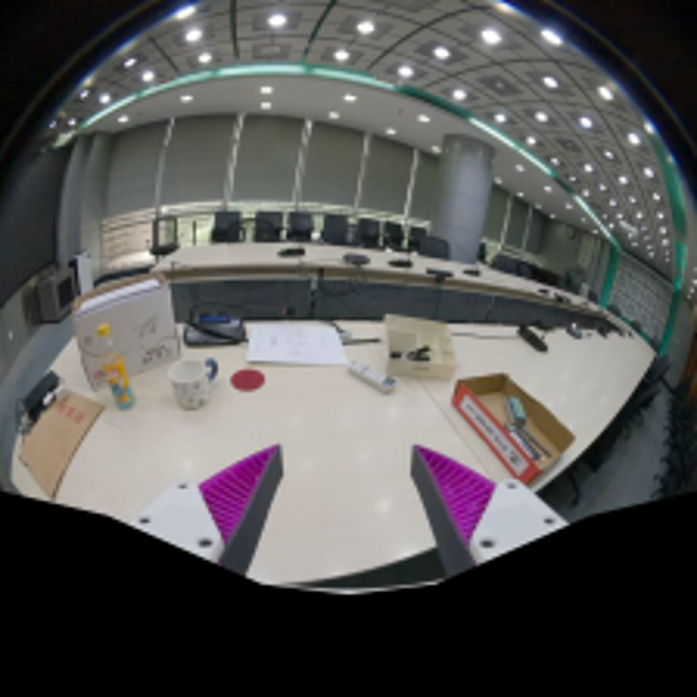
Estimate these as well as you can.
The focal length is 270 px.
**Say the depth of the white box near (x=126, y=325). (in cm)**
50.9

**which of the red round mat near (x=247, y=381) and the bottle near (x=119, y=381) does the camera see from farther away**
red round mat

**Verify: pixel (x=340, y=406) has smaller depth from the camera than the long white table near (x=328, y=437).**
nope

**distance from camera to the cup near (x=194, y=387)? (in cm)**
51.5

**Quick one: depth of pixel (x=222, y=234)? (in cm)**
409.0

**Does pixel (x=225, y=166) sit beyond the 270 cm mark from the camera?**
yep

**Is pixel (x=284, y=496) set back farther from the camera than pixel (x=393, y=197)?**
nope

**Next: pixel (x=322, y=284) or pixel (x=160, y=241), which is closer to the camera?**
pixel (x=322, y=284)

